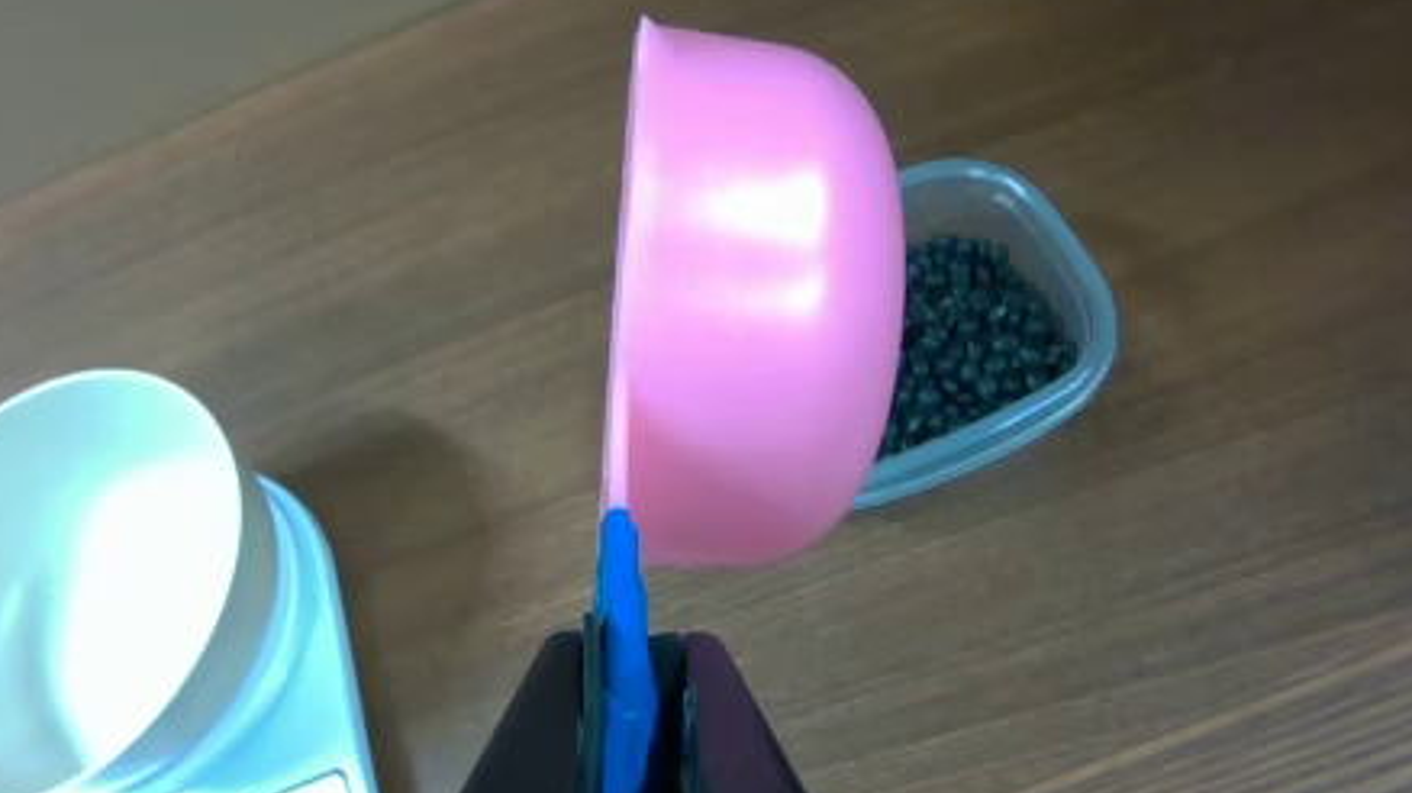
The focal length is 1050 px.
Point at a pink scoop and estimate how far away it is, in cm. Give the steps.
Position in the image: (759, 298)
Edge pixels: (618, 289), (901, 309)
Size in pixels = sqrt((901 - 618)^2 + (309 - 289)^2) = 284 px
Real size: about 3.1 cm
Distance = focal length * real size / size in pixels = 1050 * 3.1 / 284 = 11.5 cm
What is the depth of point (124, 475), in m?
0.454
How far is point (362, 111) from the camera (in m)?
0.617
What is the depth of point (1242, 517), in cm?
39.8
